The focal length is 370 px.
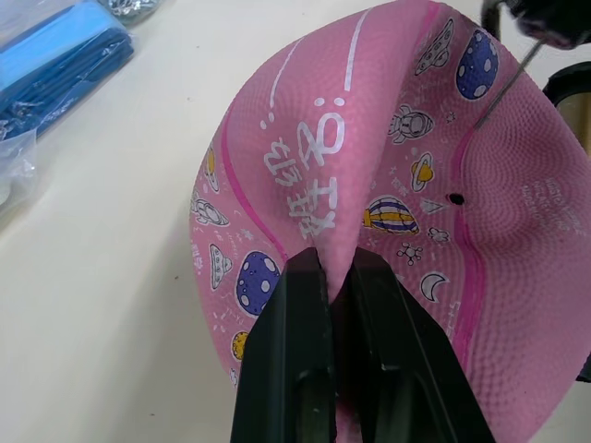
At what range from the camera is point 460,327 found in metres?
0.104

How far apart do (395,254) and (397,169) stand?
0.134 feet

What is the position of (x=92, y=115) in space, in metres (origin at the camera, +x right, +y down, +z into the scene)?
(-0.204, -0.106, 0.366)

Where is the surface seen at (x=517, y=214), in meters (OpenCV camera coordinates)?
(0.090, -0.002, 0.145)

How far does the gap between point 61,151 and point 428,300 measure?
14.68 inches

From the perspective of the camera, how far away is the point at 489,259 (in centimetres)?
12.7

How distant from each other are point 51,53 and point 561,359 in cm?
45.7

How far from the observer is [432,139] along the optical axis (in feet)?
0.518

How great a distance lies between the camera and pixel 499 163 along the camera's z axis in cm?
15.5

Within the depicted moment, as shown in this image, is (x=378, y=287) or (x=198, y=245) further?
(x=198, y=245)

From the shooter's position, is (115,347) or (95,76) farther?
(95,76)

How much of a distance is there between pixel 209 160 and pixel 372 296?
0.294 feet

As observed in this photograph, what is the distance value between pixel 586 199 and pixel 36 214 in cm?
39.0

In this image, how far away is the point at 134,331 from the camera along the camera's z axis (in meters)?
0.249

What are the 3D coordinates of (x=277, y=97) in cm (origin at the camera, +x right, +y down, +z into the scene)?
(-0.4, -3.2, 9.6)

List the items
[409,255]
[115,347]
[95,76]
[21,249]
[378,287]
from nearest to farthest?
[378,287] → [409,255] → [115,347] → [21,249] → [95,76]

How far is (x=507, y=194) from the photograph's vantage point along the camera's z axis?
15.0 centimetres

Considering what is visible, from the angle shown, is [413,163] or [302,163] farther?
[413,163]

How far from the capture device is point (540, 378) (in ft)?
0.324

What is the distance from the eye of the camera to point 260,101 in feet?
0.339

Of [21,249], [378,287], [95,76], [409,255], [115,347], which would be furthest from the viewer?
[95,76]

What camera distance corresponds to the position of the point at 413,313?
0.066 metres

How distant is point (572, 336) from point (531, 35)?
3.58 inches
